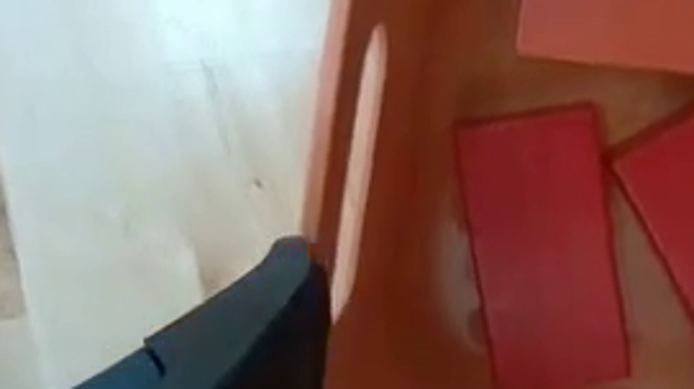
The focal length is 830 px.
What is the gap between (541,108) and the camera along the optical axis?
0.185m

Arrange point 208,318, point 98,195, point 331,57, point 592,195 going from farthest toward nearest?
1. point 98,195
2. point 592,195
3. point 331,57
4. point 208,318

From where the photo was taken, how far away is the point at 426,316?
0.648ft

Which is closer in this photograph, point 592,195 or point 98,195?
point 592,195

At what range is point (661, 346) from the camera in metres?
0.195

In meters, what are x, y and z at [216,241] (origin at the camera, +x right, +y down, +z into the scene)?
(-0.030, 0.011, 0.202)

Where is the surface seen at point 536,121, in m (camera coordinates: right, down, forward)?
(0.042, -0.016, 0.178)

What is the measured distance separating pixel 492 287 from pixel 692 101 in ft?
0.207

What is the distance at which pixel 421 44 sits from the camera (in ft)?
0.589

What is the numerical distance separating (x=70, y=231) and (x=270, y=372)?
13.7cm

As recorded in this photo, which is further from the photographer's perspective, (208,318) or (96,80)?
(96,80)

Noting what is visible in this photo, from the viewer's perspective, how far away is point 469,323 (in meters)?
0.199

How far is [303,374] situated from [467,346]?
0.371ft

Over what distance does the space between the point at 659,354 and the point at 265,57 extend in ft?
0.385

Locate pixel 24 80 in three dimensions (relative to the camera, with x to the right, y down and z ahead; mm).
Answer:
(-74, -27, 199)

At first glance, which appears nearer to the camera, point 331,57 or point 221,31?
point 331,57

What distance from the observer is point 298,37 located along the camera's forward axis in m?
0.192

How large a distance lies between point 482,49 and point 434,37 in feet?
0.039

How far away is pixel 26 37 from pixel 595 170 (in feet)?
0.436

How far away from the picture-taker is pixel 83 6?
0.194m

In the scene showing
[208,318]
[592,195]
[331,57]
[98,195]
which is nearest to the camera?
[208,318]

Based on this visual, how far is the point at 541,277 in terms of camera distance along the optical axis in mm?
186

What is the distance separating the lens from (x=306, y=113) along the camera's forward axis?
0.636 feet
